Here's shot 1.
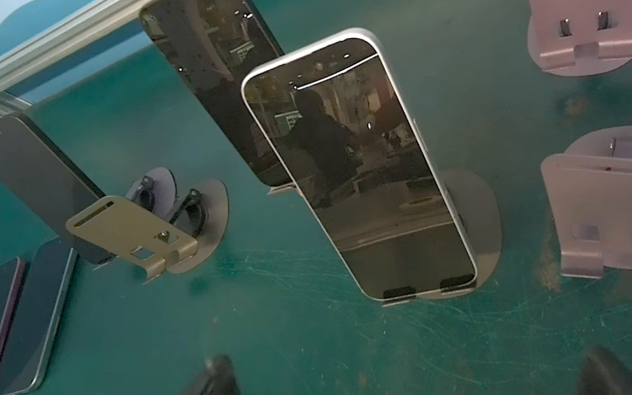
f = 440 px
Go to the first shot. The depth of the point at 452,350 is 27.4 centimetres.
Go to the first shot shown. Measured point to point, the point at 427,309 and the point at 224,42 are 20.4 centimetres apart.
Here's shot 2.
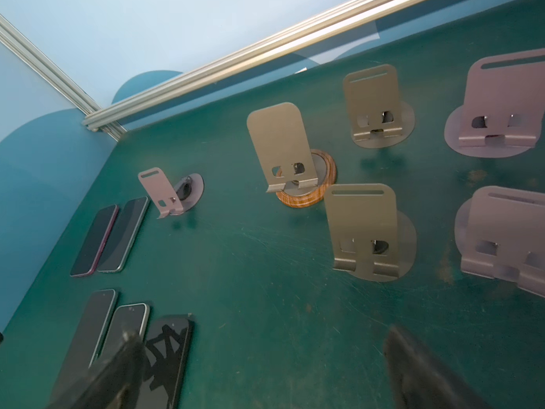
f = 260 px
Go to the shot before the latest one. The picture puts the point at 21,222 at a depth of 67.1 centimetres.
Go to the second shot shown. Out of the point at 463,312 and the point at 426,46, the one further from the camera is the point at 426,46.
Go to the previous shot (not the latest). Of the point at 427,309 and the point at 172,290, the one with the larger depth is the point at 172,290.
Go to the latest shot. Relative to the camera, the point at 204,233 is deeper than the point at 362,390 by 18.1 centimetres.
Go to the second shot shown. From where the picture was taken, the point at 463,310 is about 23.9 centimetres away.
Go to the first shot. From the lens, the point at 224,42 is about 27.5 centimetres away.
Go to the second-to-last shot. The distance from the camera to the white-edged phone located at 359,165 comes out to 21.5 centimetres.
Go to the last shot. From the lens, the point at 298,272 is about 32.0 centimetres away.
